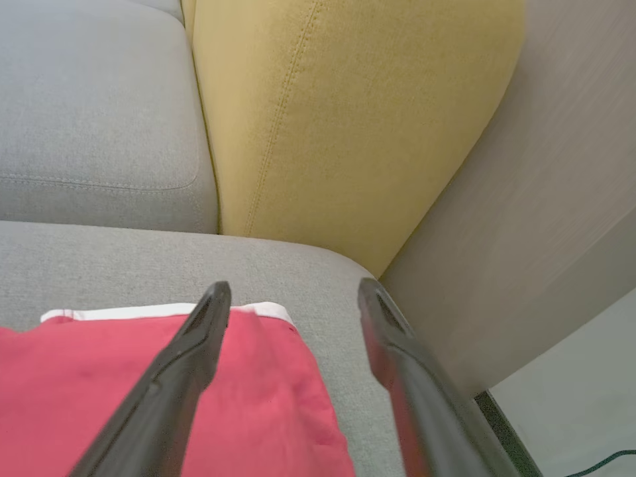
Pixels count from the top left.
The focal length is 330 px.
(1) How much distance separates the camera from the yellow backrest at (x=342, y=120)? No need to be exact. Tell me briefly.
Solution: In this image, the depth of the yellow backrest at (x=342, y=120) is roughly 0.37 metres.
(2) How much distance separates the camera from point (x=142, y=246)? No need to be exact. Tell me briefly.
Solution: In this image, the depth of point (x=142, y=246) is roughly 0.29 metres.
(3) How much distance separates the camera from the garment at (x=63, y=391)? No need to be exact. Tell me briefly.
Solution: In this image, the depth of the garment at (x=63, y=391) is roughly 0.13 metres.
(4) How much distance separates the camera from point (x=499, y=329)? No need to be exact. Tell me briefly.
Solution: In this image, the depth of point (x=499, y=329) is roughly 0.46 metres.
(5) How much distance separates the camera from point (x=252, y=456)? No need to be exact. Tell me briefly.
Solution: In this image, the depth of point (x=252, y=456) is roughly 0.14 metres.
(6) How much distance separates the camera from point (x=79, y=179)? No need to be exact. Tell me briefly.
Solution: In this image, the depth of point (x=79, y=179) is roughly 0.37 metres.
